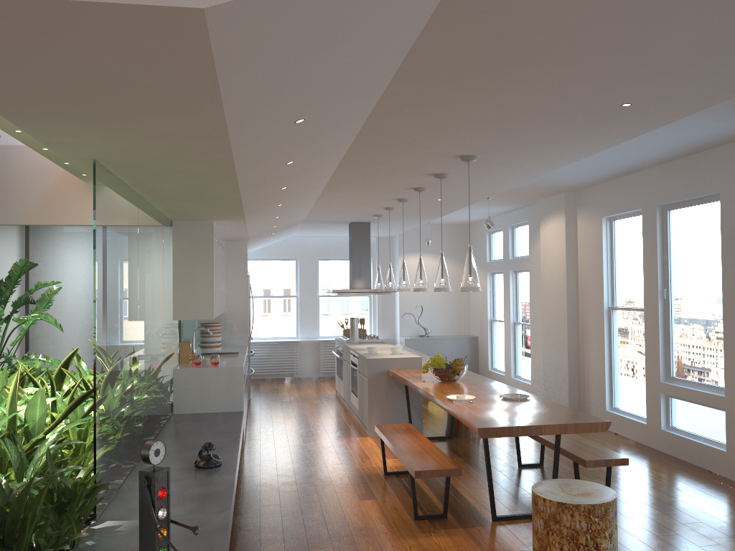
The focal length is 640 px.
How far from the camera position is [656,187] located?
6070 millimetres

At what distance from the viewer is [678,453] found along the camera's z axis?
19.0ft

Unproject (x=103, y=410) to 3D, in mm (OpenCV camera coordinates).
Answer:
(-1444, 738, 3474)

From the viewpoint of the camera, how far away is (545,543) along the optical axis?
3500 millimetres

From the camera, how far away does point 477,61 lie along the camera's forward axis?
8.88 ft

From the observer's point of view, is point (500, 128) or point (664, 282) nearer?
point (500, 128)

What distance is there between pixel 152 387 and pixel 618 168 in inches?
185

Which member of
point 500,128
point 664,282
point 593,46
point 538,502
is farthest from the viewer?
point 664,282

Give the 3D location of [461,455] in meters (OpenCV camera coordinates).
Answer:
(0.88, 1.68, 5.94)

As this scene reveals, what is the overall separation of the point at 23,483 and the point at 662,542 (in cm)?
358

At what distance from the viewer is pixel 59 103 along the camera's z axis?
7.80 feet

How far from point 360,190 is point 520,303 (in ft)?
14.1

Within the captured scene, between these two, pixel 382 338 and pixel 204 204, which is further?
pixel 382 338

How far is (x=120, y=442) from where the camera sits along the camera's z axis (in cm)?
389

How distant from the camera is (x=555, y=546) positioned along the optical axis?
3453mm

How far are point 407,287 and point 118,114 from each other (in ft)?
14.7

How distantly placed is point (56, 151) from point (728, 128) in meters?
4.47

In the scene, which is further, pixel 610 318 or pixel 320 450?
pixel 610 318

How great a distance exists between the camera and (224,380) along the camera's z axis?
6.28 meters

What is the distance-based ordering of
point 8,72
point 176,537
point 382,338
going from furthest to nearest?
point 382,338
point 176,537
point 8,72

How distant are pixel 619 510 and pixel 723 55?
312 cm

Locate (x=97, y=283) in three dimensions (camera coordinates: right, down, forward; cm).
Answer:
(-143, 4, 339)

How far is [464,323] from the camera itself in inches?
450
